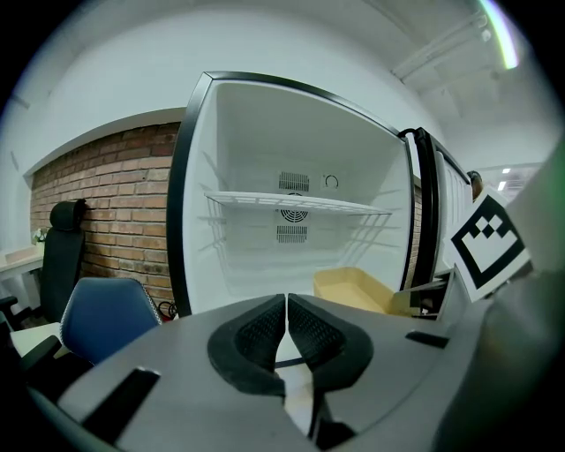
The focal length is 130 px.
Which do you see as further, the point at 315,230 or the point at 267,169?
the point at 315,230

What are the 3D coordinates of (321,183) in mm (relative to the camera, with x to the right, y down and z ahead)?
(116, -137, 394)

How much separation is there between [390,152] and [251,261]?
0.45m

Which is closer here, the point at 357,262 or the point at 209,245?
the point at 209,245

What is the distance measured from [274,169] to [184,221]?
0.953ft

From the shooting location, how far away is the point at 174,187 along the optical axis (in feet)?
0.39

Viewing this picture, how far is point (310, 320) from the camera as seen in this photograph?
7.7 centimetres

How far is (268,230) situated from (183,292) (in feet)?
0.86

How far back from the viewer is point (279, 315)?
9.4 cm

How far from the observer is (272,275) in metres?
0.38

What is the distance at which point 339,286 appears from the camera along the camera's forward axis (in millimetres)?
247

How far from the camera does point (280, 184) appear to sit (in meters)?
0.36

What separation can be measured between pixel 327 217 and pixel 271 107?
0.33 meters

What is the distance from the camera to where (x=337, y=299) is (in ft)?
0.69

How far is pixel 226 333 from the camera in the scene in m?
0.05

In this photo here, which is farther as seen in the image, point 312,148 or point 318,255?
point 318,255

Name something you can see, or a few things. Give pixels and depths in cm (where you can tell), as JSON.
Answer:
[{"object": "container", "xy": [358, 289], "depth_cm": 23.0}, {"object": "brick wall", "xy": [106, 204]}, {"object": "black chair", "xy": [63, 257]}]

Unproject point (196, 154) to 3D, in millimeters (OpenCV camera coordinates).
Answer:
(-99, -81, 123)
